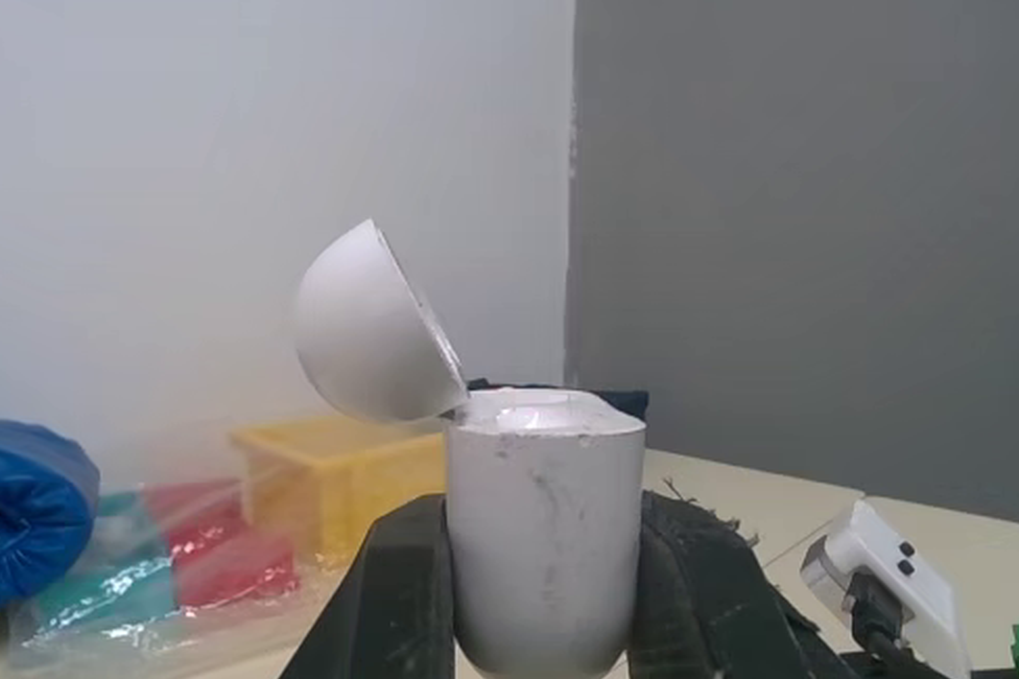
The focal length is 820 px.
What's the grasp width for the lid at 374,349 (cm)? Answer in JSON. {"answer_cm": 1.5}
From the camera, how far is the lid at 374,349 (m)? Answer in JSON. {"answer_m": 0.082}
